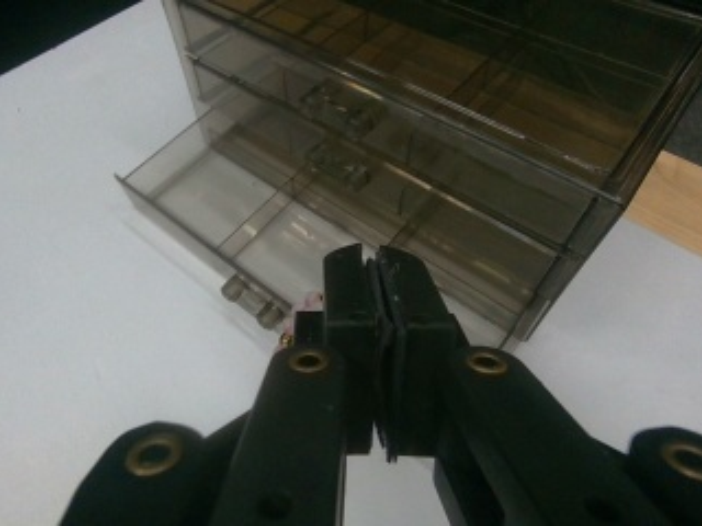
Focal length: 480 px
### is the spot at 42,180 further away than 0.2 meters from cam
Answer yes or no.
Yes.

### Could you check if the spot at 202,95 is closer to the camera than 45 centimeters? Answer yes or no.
Yes.

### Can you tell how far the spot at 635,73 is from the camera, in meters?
0.239 meters.

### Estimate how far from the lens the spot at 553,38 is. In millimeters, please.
254 millimeters.

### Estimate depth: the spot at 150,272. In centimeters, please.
26.2 centimeters.

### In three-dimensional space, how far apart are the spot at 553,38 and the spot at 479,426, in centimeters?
25.2 centimeters.

